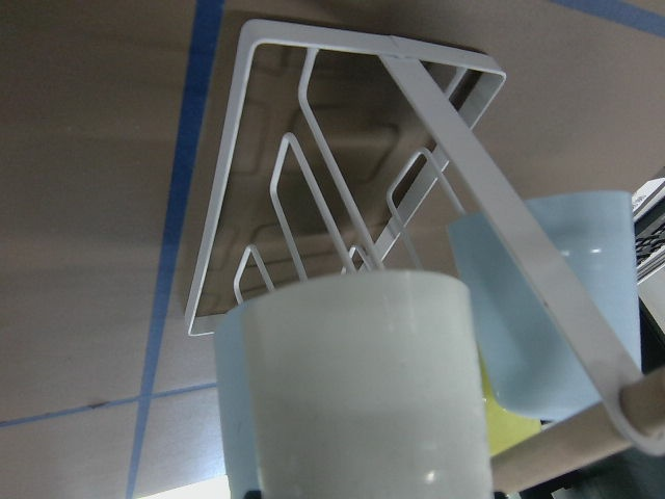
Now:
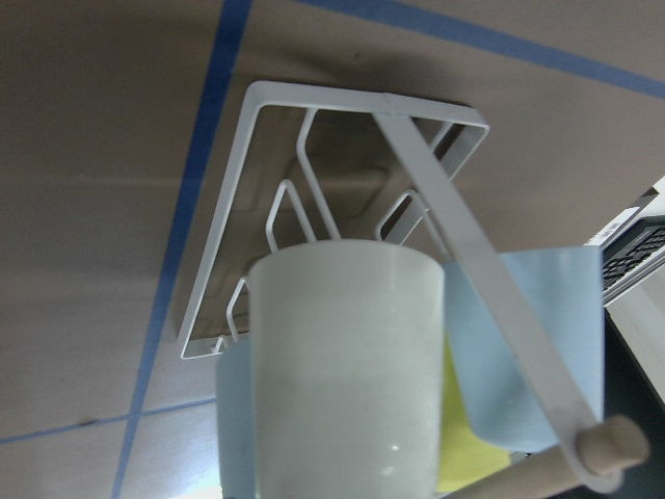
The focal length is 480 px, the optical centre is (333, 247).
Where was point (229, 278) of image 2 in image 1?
[234, 247]
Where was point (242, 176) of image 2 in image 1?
[242, 131]
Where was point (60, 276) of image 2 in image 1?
[56, 244]
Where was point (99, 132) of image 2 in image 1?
[83, 78]
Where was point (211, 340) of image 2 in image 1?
[219, 317]
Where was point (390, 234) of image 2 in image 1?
[403, 200]
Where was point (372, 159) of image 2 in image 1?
[381, 113]
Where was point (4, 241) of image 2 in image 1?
out of view
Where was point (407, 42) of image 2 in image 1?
out of view
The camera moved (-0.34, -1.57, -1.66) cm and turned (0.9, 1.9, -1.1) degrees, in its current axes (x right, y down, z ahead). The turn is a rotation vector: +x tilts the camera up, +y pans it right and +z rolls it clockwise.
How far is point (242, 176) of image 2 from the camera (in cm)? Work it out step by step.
Same point in image 1: (242, 131)
Lens distortion: small
Without the rotation = (242, 131) rotated by (-0.9, -1.9, 1.1) degrees = (228, 136)
Shift in y = 136 − 176 = -40 px
Pixels from centre = 136 − 247 = -111 px
Depth = (focal length × move down − pixels from centre × move ahead) / shift = (480 × (-1.57) − (-111) × (-1.66)) / (-40) = (-753.6 − 184.26) / (-40) = -937.86 / (-40) = 23.4 cm
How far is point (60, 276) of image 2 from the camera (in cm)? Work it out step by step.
Same point in image 1: (56, 244)
Lens distortion: small
Without the rotation = (56, 244) rotated by (-0.9, -1.9, 1.1) degrees = (34, 246)
Shift in y = 246 − 276 = -30 px
Pixels from centre = 246 − 247 = -1 px
Depth = (focal length × move down − pixels from centre × move ahead) / shift = (480 × (-1.57) − (-1) × (-1.66)) / (-30) = (-753.6 − 1.66) / (-30) = -755.26 / (-30) = 25.2 cm
